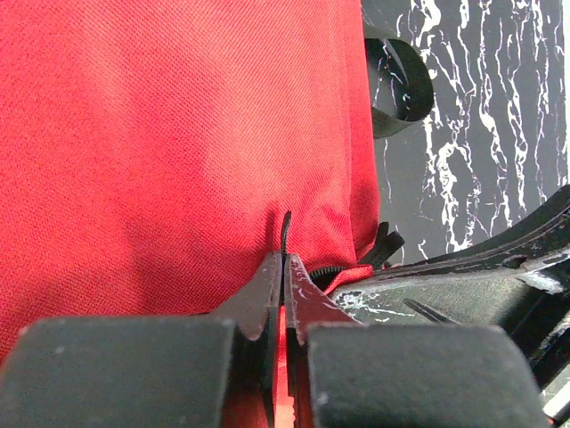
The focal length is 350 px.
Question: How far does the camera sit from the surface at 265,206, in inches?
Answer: Approx. 5.5 inches.

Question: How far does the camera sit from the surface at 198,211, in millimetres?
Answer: Approx. 125 millimetres.

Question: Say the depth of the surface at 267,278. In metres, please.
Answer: Approx. 0.110 metres.

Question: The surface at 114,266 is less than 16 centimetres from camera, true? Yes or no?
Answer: Yes.

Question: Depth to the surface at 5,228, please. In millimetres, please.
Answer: Approx. 101 millimetres.

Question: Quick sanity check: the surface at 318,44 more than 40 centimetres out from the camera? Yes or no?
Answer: No.

